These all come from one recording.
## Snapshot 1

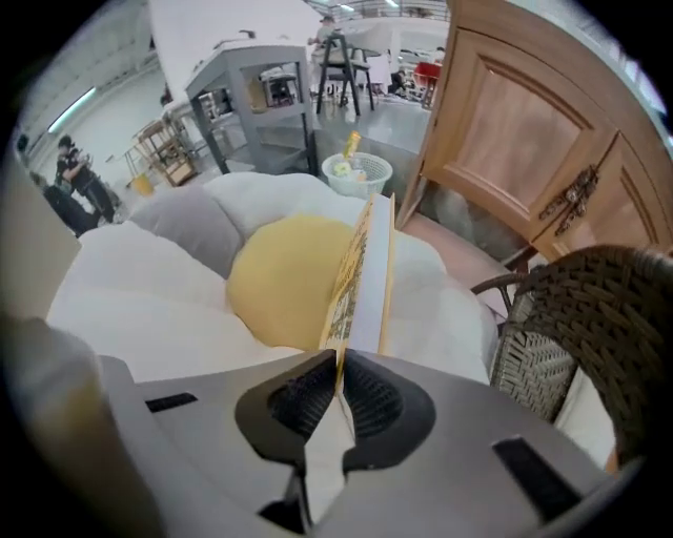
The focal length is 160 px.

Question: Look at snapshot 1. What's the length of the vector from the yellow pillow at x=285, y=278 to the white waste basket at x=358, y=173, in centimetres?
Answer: 59.1 cm

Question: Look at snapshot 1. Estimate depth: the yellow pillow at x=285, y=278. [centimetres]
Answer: 31.7 cm

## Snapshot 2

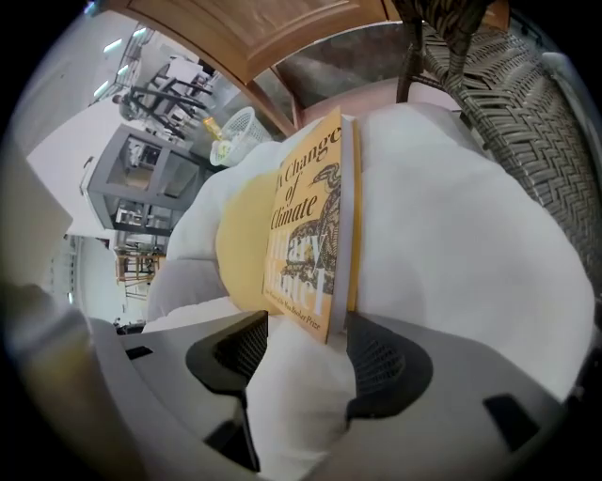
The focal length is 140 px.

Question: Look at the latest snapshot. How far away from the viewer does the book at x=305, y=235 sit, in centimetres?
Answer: 15.6 cm

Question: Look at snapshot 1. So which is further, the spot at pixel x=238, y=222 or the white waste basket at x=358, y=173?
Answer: the white waste basket at x=358, y=173

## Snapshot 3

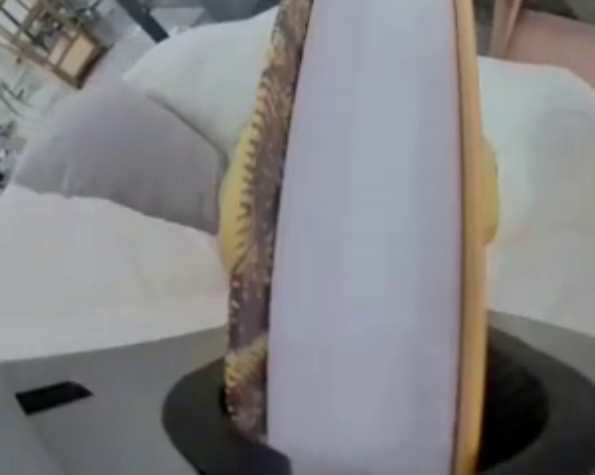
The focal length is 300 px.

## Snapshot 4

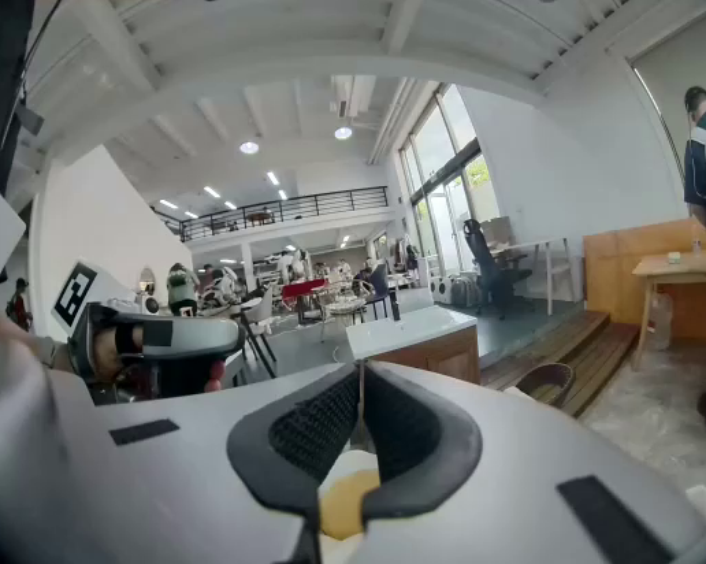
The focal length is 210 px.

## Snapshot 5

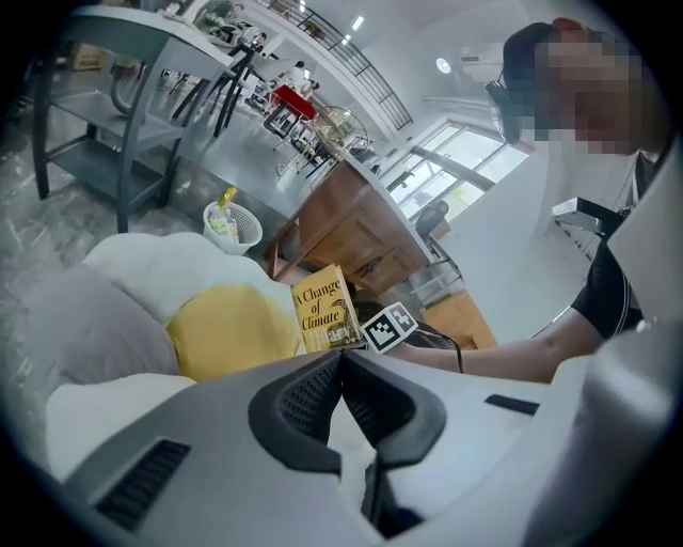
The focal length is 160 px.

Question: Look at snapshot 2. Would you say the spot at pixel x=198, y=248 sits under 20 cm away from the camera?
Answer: no

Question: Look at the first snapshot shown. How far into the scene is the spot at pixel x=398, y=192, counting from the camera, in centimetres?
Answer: 72.8 cm

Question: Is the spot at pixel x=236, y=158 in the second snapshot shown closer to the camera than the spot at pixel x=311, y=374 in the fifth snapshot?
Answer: no

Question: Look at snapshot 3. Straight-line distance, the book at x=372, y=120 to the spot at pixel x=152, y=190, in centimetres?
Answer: 45.6 cm

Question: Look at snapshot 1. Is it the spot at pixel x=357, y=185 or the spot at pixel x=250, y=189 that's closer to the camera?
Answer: the spot at pixel x=250, y=189

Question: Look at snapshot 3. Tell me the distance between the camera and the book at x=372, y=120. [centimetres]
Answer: 7.3 cm

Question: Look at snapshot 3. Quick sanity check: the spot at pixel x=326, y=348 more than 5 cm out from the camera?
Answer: yes

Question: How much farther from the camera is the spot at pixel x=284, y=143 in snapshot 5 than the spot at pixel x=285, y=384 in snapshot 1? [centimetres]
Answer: 236.4 cm

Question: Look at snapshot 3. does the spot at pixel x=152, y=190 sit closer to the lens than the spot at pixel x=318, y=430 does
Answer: no

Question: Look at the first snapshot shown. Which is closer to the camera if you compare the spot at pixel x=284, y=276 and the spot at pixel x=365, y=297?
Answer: the spot at pixel x=365, y=297

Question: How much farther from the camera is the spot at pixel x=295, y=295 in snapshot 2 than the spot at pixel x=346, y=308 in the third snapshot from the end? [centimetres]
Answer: 8.2 cm

